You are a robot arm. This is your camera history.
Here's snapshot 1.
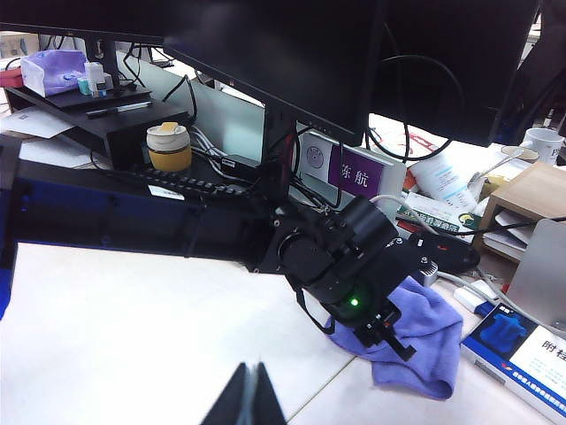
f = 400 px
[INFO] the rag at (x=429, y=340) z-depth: 524 mm
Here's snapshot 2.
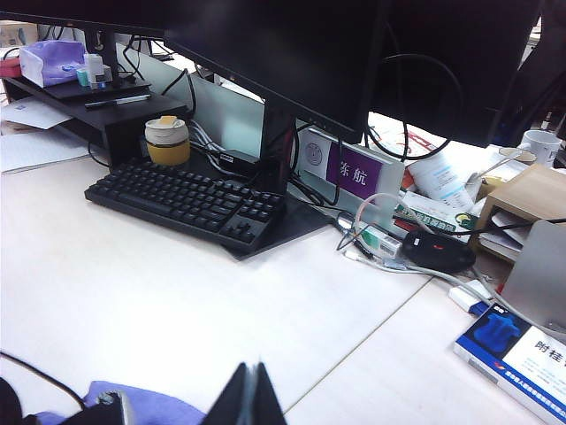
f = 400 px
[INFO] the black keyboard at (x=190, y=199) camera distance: 730 mm
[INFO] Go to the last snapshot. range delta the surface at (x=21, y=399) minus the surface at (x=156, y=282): -167 mm
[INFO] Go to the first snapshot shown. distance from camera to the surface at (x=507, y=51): 554 mm
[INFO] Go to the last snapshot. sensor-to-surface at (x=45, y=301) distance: 562 mm
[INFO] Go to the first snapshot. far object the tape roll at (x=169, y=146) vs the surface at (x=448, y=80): The tape roll at (x=169, y=146)
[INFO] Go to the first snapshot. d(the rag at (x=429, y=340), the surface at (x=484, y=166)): 448 mm
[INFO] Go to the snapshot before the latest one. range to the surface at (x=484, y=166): 821 mm
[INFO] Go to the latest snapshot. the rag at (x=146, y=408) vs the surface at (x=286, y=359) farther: The surface at (x=286, y=359)
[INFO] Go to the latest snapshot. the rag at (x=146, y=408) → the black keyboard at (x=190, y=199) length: 396 mm
